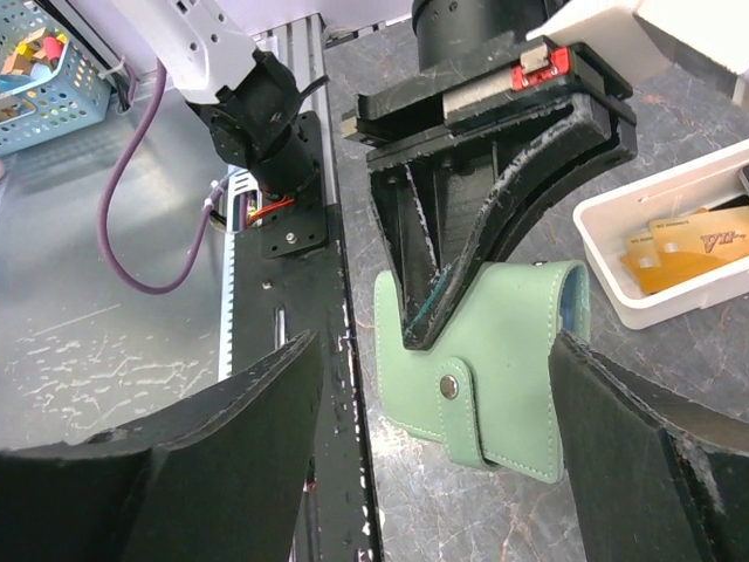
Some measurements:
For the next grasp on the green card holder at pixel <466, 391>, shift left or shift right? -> For the green card holder, it's right.
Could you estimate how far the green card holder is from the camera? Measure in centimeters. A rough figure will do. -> Maybe 20 centimeters.
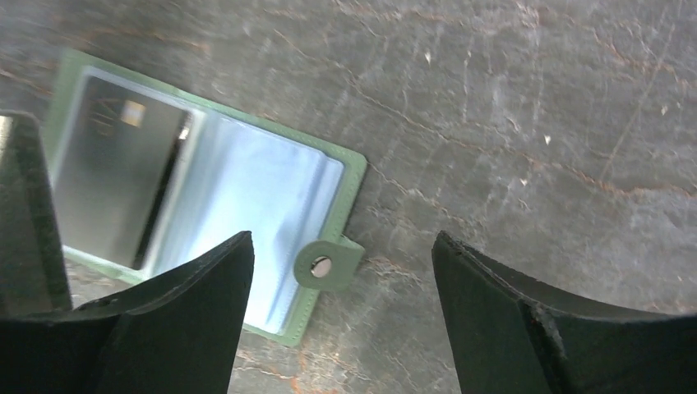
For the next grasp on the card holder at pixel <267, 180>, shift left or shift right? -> For the card holder at pixel <267, 180>, it's left.
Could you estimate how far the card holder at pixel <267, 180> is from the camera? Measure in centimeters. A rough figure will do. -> Maybe 18 centimeters.
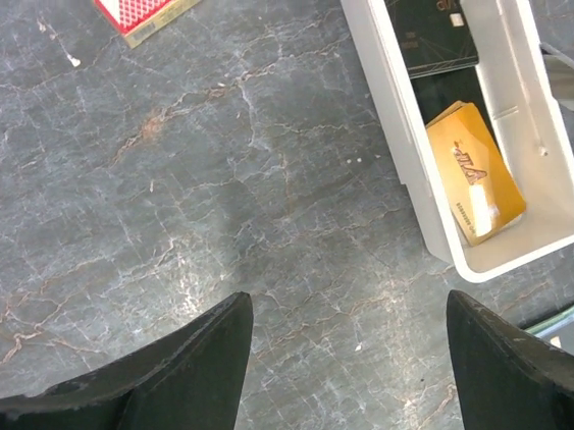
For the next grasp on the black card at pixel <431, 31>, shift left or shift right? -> For the black card at pixel <431, 31>, it's right.
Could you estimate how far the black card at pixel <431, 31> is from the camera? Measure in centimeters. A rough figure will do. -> Maybe 29 centimeters.
